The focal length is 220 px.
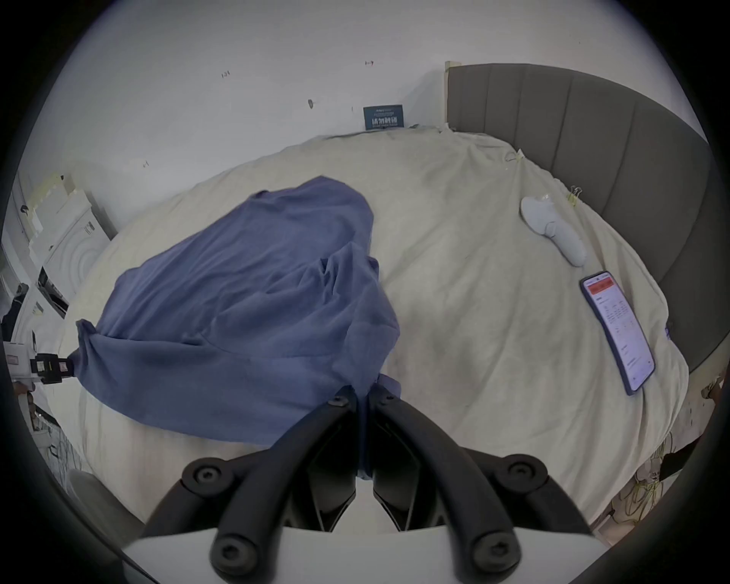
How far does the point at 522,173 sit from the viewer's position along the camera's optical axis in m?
0.325

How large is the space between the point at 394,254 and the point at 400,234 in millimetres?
35

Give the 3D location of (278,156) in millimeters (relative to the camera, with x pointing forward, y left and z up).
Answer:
(653, 321, 499)

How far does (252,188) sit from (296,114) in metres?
0.579

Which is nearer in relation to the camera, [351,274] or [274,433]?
[274,433]

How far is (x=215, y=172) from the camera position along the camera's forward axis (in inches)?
31.46

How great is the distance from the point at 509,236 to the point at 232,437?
15.18 inches

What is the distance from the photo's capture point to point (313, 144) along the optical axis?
68.8 centimetres

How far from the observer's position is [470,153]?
414mm

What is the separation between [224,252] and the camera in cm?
27.5

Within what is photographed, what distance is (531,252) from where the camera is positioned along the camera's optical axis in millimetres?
223

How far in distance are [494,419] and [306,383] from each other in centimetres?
15.7

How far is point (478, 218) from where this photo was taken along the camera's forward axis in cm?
26.2

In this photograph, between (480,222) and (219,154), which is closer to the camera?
(480,222)

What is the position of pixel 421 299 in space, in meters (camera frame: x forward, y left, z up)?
(0.207, -0.055, -0.006)

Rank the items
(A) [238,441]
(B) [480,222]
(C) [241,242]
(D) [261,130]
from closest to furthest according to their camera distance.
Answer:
(A) [238,441] → (B) [480,222] → (C) [241,242] → (D) [261,130]

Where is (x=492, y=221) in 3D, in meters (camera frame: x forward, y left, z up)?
(0.257, -0.176, 0.099)

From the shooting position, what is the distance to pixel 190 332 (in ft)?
0.671

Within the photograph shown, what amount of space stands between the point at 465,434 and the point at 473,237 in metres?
0.219

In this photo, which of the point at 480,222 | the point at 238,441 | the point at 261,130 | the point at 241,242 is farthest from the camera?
the point at 261,130

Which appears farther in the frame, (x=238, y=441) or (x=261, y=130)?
(x=261, y=130)

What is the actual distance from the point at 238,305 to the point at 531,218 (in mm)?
404

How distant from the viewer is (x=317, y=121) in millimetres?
743
